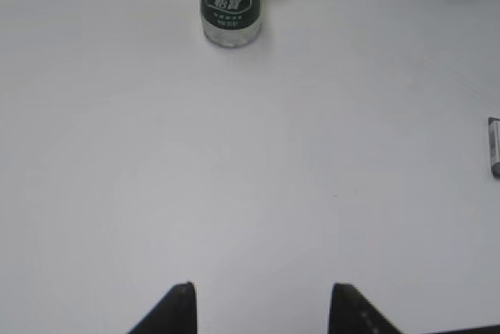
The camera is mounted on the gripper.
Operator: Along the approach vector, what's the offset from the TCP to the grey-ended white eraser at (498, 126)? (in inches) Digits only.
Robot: 11.4
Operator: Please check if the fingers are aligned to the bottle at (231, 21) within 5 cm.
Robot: no
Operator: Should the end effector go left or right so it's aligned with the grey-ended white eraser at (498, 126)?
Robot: right
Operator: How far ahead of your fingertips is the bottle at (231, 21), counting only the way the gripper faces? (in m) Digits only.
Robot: 0.333
